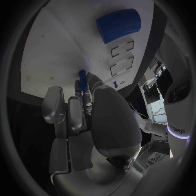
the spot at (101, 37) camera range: 7.8 cm
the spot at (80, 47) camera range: 8.0 cm
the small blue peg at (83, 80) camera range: 11.4 cm
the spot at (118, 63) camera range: 12.0 cm
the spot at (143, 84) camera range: 127.6 cm
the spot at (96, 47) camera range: 9.2 cm
